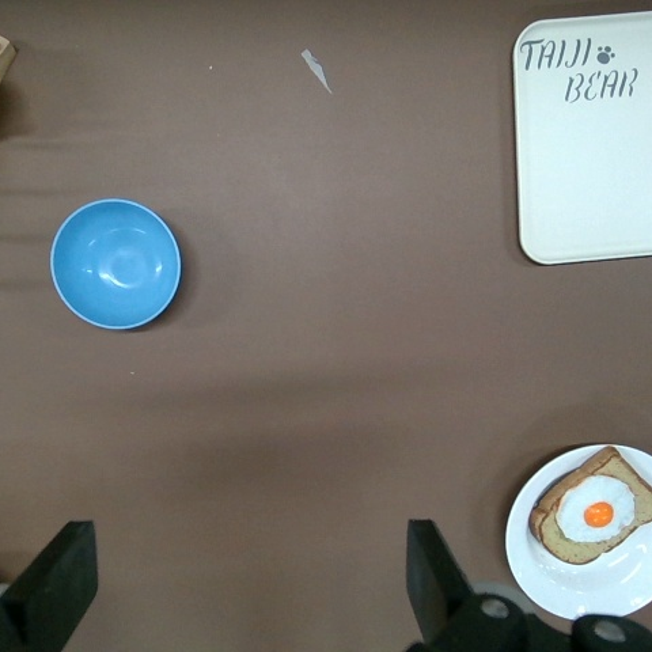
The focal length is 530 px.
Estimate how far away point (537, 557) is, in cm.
63.9
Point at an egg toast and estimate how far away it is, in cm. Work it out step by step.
Pixel: (606, 462)
Endpoints: (545, 546), (640, 476)
Size in pixels = sqrt((640 - 545)^2 + (546 - 476)^2) = 118 px
Physical size ≈ 13.5 cm
Depth = focal length * physical size / size in pixels = 530 * 13.5 / 118 = 60.6 cm
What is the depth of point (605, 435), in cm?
63.9
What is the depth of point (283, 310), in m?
0.609
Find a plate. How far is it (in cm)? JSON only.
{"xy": [625, 577], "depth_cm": 64.3}
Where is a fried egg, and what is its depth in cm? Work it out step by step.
Pixel: (598, 508)
Endpoints: (558, 509), (633, 509)
Size in pixels = 633 - 558 = 75 px
Physical size ≈ 8.7 cm
Depth = focal length * physical size / size in pixels = 530 * 8.7 / 75 = 61.5 cm
